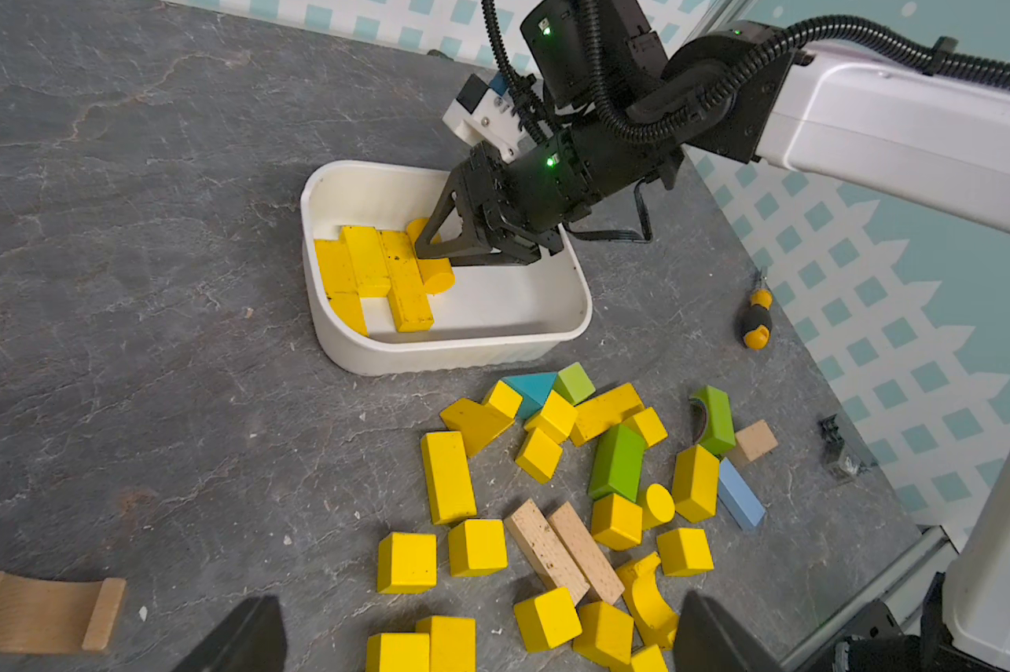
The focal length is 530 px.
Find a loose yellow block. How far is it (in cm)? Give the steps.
Pixel: (405, 564)
Opposite edges: (378, 563), (437, 563)
Span in pixels = 437 − 378 = 59 px
Actual span ≈ 3.7 cm
Depth = focal length × actual span ÷ span in pixels = 530 × 3.7 ÷ 59 = 33.2 cm
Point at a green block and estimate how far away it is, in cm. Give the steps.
Pixel: (615, 461)
Opposite edges: (612, 493), (626, 424)
Span in pixels = √((626 − 612)² + (493 − 424)²) = 70 px
Actual span ≈ 6.1 cm
Depth = focal length × actual span ÷ span in pixels = 530 × 6.1 ÷ 70 = 46.2 cm
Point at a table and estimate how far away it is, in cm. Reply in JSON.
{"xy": [40, 200], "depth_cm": 36.4}
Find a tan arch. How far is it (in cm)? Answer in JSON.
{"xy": [40, 611], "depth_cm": 25.5}
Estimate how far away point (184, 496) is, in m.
0.32
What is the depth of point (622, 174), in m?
0.35
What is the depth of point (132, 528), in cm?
29.8
